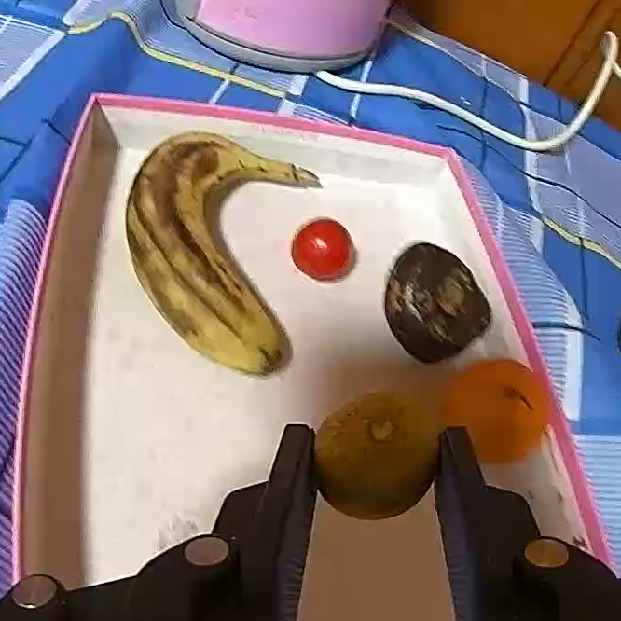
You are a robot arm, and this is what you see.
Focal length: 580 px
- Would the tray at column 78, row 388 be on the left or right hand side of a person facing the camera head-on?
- Right.
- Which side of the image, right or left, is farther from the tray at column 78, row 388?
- Right.
